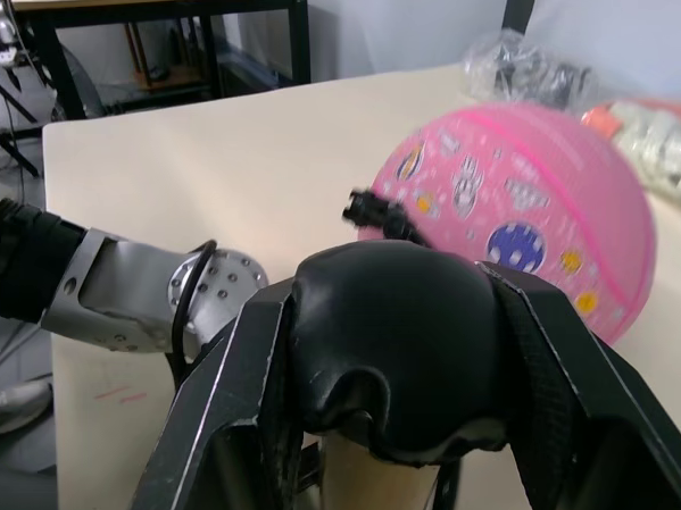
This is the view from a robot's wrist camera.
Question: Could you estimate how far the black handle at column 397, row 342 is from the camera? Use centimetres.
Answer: From the viewpoint of this photo, the black handle at column 397, row 342 is 6.6 cm away.

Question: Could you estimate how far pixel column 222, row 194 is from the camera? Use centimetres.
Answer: From the viewpoint of this photo, pixel column 222, row 194 is 51.1 cm away.

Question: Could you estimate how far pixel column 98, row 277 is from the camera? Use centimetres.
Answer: From the viewpoint of this photo, pixel column 98, row 277 is 24.6 cm away.

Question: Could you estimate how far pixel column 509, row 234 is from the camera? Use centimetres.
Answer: From the viewpoint of this photo, pixel column 509, row 234 is 21.3 cm away.

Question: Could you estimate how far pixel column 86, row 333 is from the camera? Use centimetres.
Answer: From the viewpoint of this photo, pixel column 86, row 333 is 24.6 cm away.

